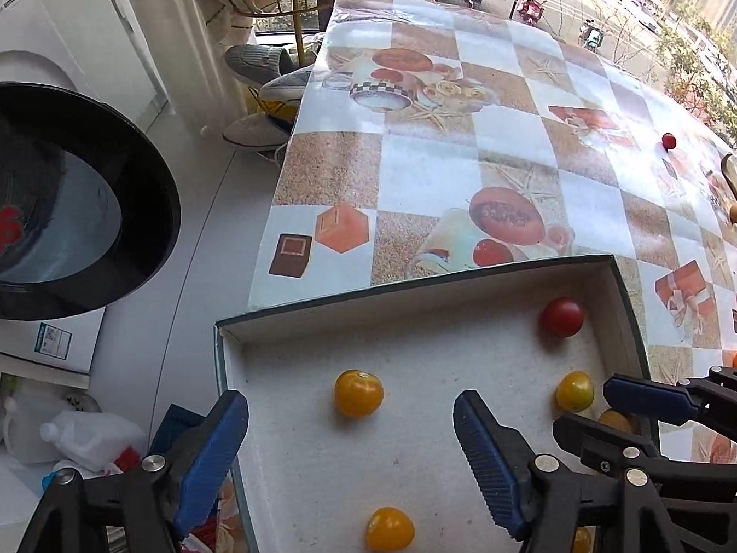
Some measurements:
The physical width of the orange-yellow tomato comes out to 23 millimeters.
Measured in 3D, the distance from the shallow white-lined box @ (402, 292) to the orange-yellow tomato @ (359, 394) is 49 millimeters.
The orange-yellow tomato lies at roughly 145 millimeters from the camera.
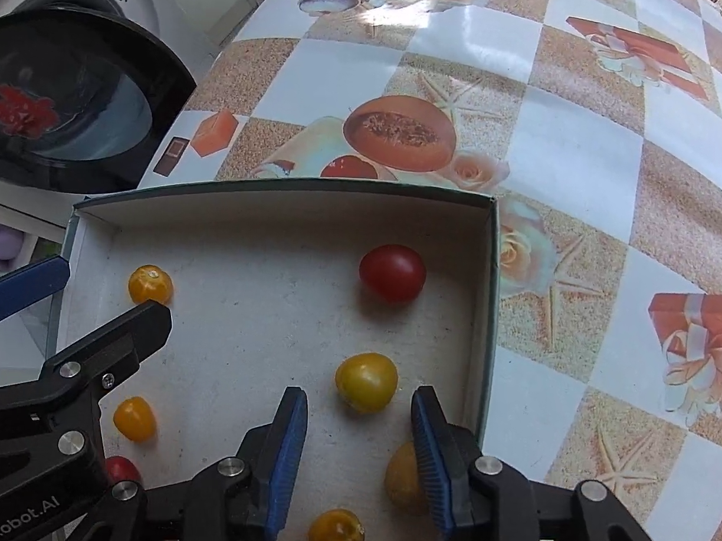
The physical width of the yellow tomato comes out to 22 millimeters.
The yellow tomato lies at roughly 122 millimeters from the camera.
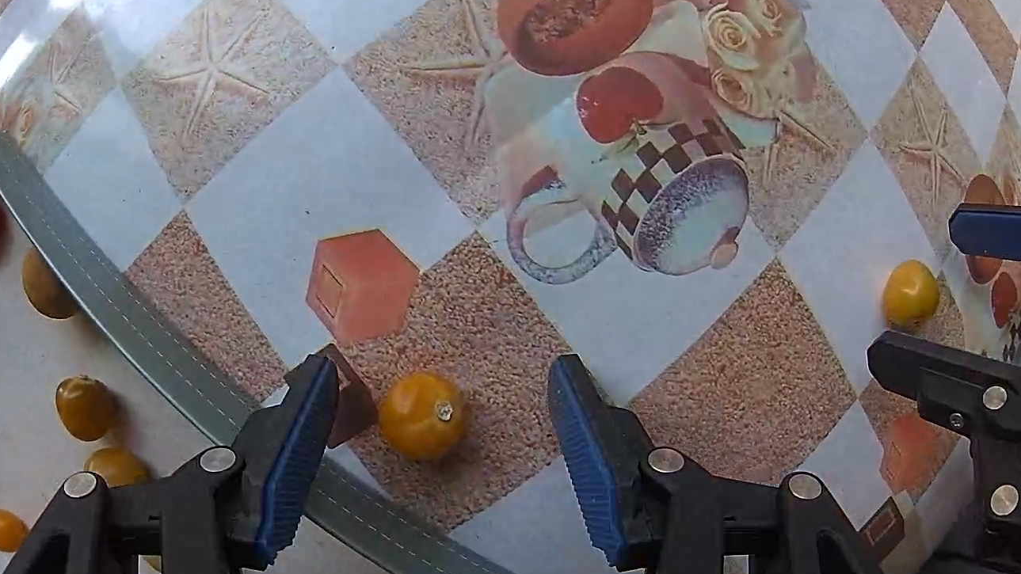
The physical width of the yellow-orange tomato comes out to 22 millimeters.
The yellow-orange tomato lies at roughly 109 millimeters from the camera.
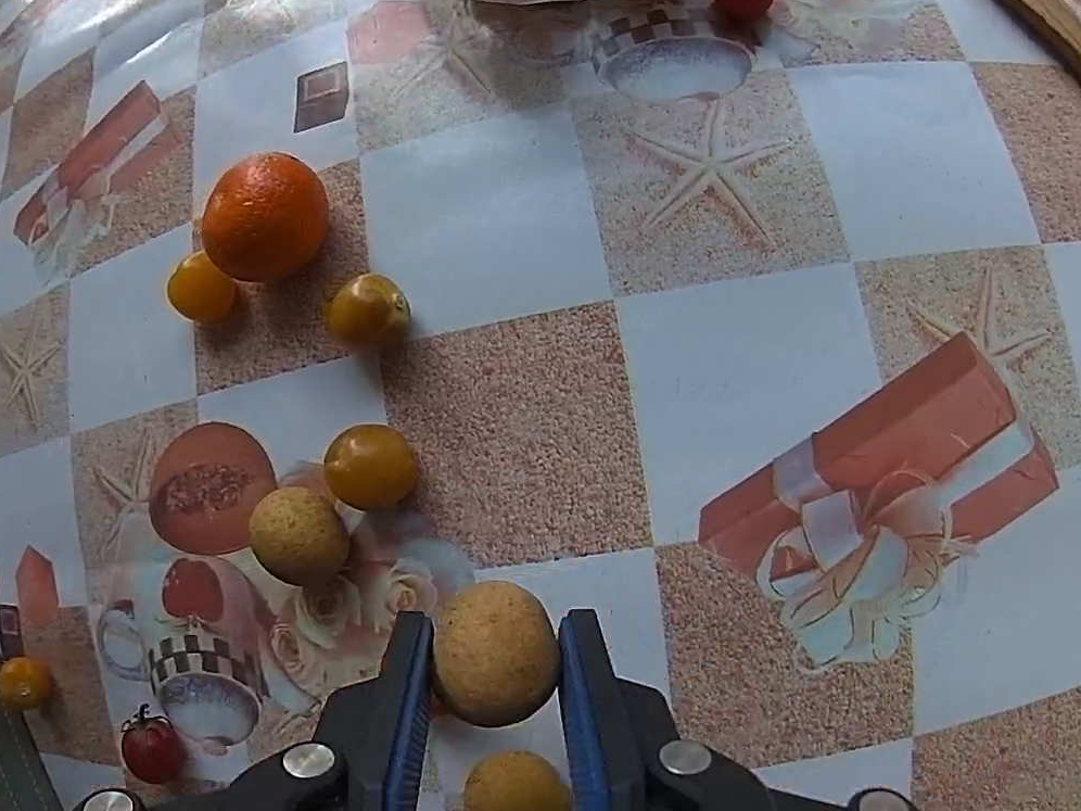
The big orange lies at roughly 161 millimeters from the camera.
